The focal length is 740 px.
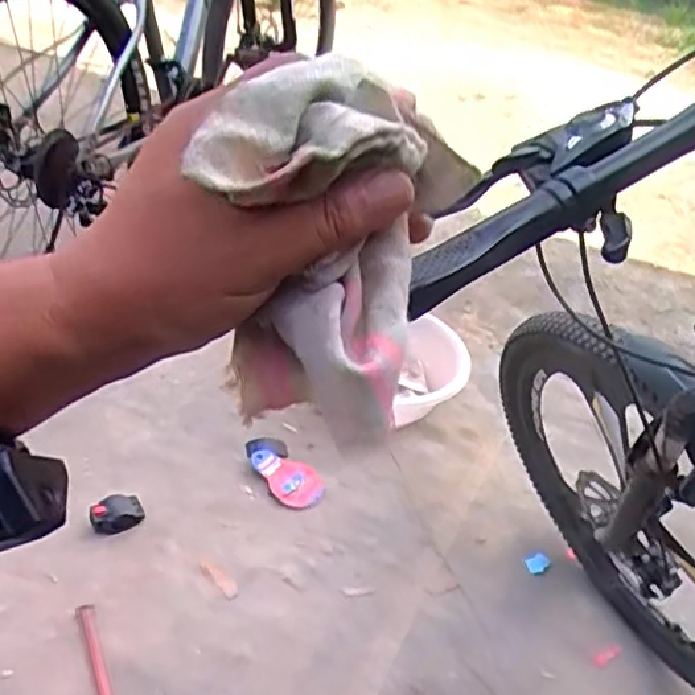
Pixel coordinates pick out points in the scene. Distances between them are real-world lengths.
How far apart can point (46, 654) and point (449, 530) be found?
582 millimetres

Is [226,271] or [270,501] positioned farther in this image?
[270,501]

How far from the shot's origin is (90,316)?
26.7 cm

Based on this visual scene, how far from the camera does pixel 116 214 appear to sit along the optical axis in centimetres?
25.8

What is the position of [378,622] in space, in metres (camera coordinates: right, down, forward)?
(0.042, 0.372, 1.001)

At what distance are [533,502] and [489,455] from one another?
124 mm

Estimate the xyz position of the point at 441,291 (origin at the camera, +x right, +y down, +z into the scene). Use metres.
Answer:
(0.048, -0.029, 0.381)

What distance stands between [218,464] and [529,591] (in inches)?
19.91

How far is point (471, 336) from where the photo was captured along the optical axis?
1.592m

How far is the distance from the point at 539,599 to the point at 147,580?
0.549 m

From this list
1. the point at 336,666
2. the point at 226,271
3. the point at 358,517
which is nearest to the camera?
the point at 226,271

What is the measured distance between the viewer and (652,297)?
74.68 inches

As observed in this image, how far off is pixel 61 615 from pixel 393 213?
868 mm

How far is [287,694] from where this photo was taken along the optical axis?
0.900m

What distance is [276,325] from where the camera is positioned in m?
0.289

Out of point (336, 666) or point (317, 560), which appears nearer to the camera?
point (336, 666)

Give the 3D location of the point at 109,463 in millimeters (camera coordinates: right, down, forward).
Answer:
(-371, 180, 1155)

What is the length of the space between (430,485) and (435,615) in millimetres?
230

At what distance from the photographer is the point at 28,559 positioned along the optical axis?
96.7cm

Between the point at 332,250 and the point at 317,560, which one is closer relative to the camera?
the point at 332,250

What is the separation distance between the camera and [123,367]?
0.961 feet

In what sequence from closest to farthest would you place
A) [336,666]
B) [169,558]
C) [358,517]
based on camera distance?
[336,666]
[169,558]
[358,517]

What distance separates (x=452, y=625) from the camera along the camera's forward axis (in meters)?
1.015
